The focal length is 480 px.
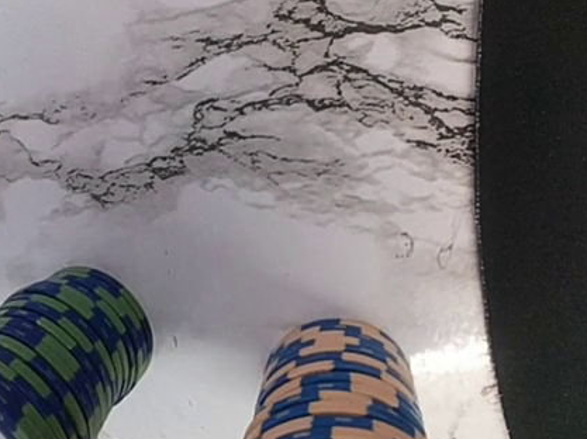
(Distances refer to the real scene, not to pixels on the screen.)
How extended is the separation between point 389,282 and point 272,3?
0.236ft

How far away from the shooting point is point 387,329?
0.117 m

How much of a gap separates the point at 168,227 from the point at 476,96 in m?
0.081

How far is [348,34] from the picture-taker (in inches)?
3.98

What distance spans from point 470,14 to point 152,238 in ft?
0.309

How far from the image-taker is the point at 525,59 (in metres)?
0.094

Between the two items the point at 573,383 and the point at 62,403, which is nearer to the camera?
the point at 62,403

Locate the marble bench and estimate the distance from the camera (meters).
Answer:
(227, 78), 0.107 meters

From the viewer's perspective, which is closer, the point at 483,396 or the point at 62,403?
the point at 62,403

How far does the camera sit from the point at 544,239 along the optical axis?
0.103 meters

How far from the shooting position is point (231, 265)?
0.118 m

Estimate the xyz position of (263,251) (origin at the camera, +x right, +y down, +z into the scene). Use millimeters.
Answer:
(-7, 8, 116)

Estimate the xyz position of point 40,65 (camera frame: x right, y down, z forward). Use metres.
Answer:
(-0.069, -0.042, 0.112)

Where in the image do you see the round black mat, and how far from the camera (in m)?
(577, 332), 0.108 m

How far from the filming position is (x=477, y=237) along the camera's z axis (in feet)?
0.352

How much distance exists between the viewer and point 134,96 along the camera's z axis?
111 mm

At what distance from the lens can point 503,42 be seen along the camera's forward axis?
0.094 meters

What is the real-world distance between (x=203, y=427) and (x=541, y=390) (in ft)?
0.327
